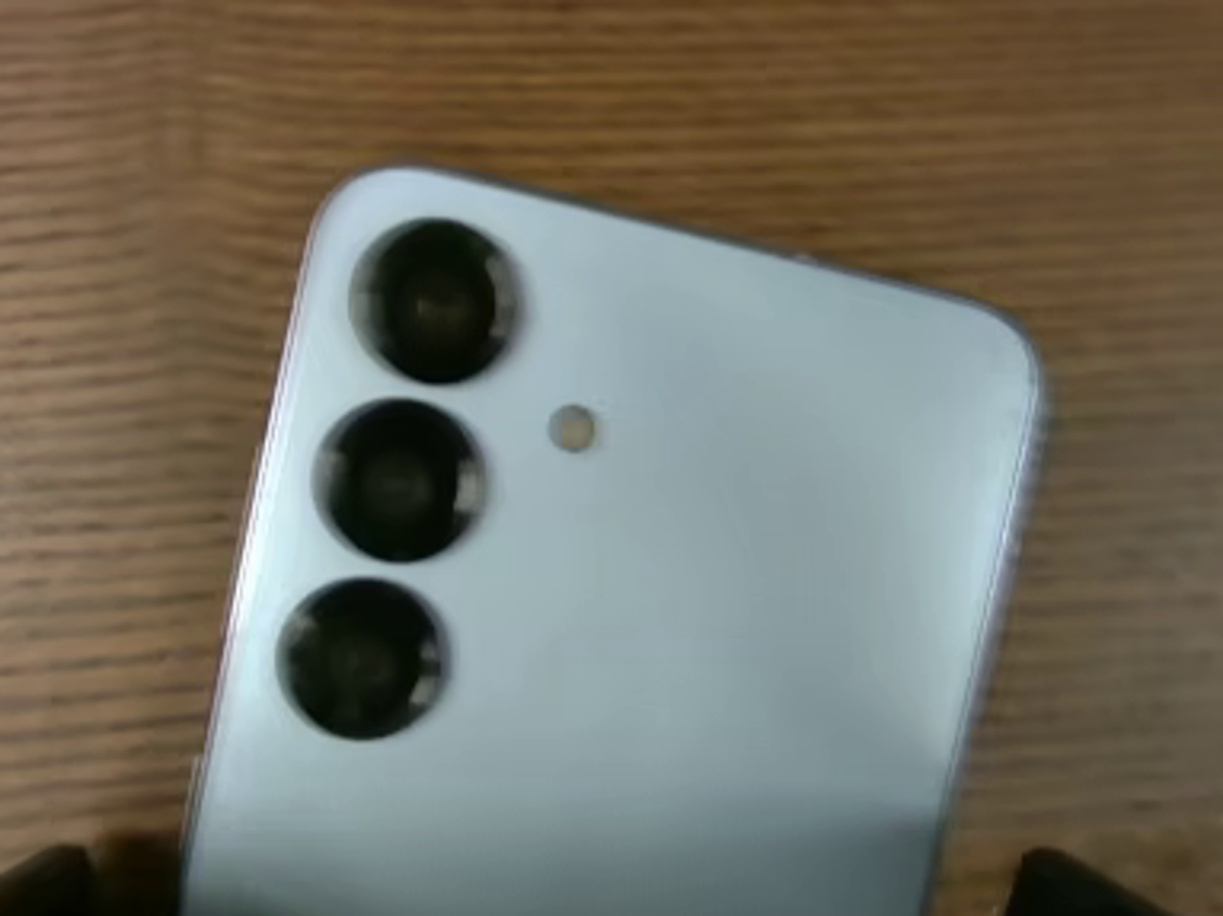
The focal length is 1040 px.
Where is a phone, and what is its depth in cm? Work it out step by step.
Location: (643, 467)
Endpoints: (227, 624), (953, 783)
Span in pixels = sqrt((953 - 227)^2 + (783 - 624)^2) = 743 px
Real span: about 6.8 cm
Depth = focal length * real span / span in pixels = 1040 * 6.8 / 743 = 9.5 cm
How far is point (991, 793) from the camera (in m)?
0.11
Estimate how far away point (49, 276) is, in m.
0.10
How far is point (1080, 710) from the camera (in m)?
0.11
